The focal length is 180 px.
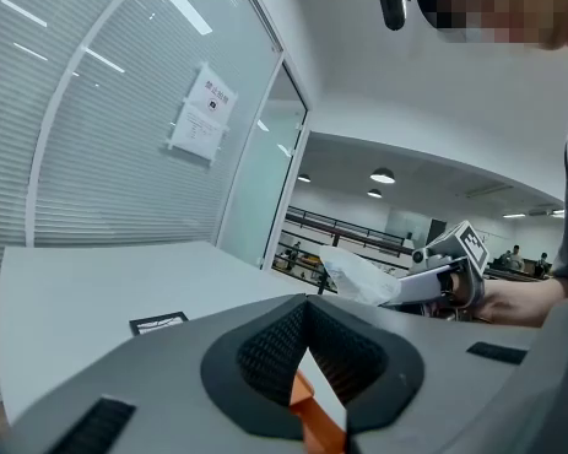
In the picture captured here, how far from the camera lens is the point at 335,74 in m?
2.056

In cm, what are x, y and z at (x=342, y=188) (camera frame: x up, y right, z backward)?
(92.8, 142.7, -425.1)

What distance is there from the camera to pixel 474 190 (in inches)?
128.54

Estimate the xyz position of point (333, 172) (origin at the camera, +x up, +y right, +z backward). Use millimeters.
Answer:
(1348, 1208, -4312)

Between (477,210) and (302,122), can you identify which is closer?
(302,122)

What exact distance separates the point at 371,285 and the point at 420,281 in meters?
0.058

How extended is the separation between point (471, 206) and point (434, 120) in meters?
3.516

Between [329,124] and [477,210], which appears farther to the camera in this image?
[477,210]

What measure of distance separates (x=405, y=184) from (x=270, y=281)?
4.622 m

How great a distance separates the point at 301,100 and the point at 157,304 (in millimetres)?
2287

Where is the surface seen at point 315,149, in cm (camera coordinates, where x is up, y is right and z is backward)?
(195.9, 78.0, -431.1)

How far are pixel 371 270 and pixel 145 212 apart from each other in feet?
3.334

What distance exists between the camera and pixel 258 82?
1.130 m

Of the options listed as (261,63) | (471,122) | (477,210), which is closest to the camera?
(261,63)

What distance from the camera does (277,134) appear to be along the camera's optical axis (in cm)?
173.9

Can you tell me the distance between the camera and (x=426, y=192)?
3.804 meters

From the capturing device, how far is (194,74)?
728 mm

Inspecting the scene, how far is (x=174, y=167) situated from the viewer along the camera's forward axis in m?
0.885

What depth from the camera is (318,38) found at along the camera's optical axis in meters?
1.486

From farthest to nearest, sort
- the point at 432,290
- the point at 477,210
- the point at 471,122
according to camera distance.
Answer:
the point at 477,210 → the point at 471,122 → the point at 432,290

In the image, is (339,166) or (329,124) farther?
(339,166)

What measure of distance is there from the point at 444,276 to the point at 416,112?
99.83 inches

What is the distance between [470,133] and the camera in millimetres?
1373
